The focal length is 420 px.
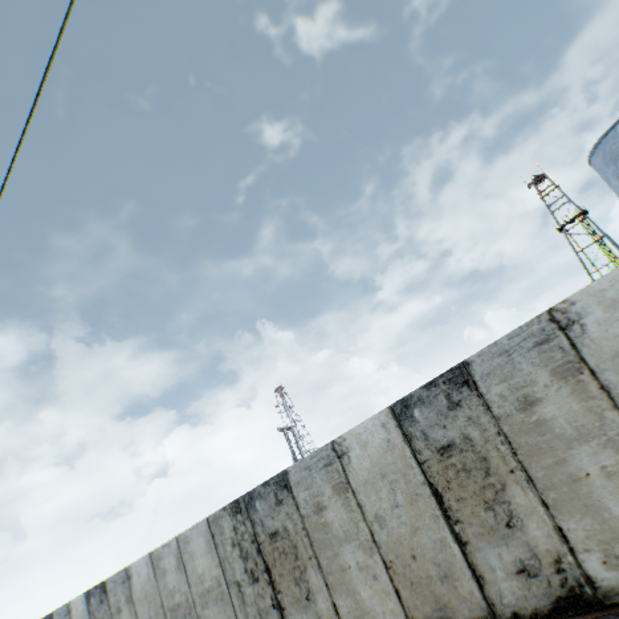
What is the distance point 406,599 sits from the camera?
5474 millimetres

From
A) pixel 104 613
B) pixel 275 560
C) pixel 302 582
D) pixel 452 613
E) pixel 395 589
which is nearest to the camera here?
pixel 452 613

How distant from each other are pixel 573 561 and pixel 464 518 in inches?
48.5

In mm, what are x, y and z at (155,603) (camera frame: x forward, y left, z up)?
(9379, 3356, -6518)

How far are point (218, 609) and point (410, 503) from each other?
500 centimetres

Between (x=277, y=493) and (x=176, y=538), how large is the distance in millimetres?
3354

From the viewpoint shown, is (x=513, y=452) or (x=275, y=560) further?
(x=275, y=560)

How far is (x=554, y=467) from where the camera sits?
443cm

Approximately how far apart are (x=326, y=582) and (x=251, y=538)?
1767mm

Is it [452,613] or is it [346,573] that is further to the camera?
[346,573]

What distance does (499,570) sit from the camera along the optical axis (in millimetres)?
4720

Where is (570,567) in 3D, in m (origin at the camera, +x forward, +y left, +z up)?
(4.24, -2.85, -2.83)

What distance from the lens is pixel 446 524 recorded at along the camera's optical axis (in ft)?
17.1

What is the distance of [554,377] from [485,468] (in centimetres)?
140

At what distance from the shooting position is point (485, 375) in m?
5.04

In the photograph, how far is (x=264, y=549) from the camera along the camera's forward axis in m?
7.32

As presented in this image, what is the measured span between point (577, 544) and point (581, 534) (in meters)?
0.12

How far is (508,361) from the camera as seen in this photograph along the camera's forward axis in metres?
4.88

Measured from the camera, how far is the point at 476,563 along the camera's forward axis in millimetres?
4903

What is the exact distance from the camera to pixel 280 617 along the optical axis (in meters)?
6.95

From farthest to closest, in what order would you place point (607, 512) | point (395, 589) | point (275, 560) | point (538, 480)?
point (275, 560) → point (395, 589) → point (538, 480) → point (607, 512)

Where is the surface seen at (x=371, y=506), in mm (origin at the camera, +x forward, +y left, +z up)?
(5958, -915, -2886)

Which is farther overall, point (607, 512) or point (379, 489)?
point (379, 489)
